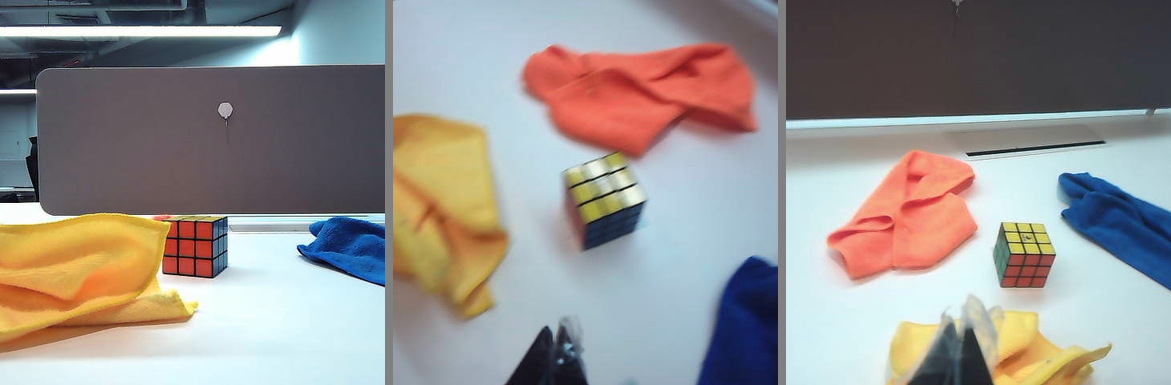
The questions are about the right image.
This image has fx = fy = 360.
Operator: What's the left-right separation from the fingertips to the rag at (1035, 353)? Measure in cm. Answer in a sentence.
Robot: The left-right offset of the rag at (1035, 353) with respect to the end effector is 5.0 centimeters to the right.
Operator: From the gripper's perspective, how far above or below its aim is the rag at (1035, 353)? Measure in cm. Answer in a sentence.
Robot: On the wrist cam picture, the rag at (1035, 353) is away from where the fingers aim, vertically, by 24.5 centimeters down.
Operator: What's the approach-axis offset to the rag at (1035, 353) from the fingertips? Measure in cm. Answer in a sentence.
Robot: Moving straight along its axis, the tool tip reaches the level of the rag at (1035, 353) after 18.4 centimeters.
